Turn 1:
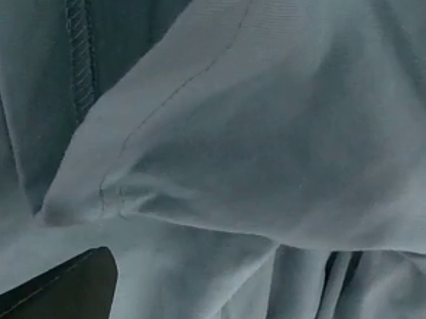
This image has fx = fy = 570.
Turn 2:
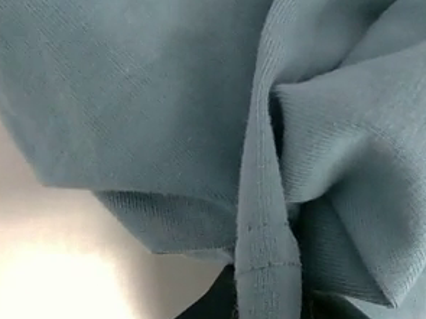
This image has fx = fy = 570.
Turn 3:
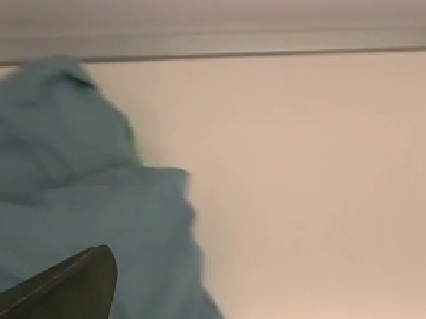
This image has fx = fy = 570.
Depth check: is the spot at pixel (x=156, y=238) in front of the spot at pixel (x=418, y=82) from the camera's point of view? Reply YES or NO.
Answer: YES
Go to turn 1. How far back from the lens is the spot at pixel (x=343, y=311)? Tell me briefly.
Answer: It's about 22.1 cm away.
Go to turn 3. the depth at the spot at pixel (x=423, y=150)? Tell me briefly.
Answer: 52.5 cm from the camera.
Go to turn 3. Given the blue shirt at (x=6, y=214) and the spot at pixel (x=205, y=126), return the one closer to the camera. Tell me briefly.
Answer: The blue shirt at (x=6, y=214).
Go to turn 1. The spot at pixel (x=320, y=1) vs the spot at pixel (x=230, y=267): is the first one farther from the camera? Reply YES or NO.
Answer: NO
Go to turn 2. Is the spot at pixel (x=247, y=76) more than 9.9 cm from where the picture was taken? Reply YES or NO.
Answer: YES
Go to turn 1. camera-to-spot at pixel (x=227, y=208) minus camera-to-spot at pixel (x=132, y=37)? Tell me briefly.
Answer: That's about 2.3 cm.
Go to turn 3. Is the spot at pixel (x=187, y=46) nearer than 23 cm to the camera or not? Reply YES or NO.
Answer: NO
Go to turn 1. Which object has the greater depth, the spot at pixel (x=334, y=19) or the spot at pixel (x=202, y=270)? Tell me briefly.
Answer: the spot at pixel (x=202, y=270)
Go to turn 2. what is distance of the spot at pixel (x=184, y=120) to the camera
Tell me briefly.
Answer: I'd say 14.7 cm.
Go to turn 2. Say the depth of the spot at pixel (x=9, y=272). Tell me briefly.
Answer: It's 17.7 cm away.
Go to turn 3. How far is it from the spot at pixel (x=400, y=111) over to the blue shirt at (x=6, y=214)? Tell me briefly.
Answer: I'd say 35.7 cm.
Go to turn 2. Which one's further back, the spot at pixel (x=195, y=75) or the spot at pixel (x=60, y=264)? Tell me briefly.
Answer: It's the spot at pixel (x=60, y=264).
